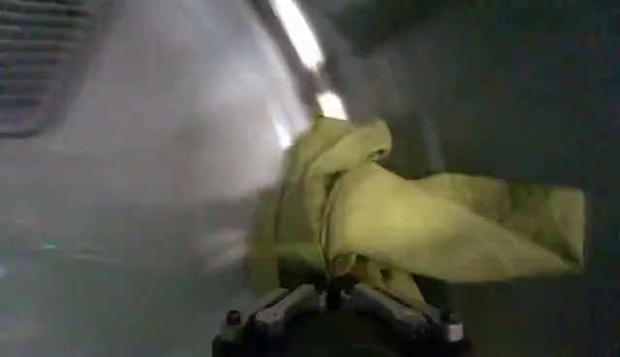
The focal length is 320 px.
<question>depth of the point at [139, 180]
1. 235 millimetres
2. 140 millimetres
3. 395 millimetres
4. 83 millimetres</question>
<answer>1</answer>
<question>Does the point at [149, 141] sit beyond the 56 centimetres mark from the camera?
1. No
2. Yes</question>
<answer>1</answer>
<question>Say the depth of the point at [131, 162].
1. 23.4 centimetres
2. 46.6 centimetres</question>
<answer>1</answer>
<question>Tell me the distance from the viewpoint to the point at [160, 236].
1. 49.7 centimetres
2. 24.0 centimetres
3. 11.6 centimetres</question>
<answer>2</answer>
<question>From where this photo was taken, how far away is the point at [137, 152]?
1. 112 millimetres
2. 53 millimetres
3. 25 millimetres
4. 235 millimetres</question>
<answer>4</answer>
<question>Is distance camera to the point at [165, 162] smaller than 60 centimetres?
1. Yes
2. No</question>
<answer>1</answer>
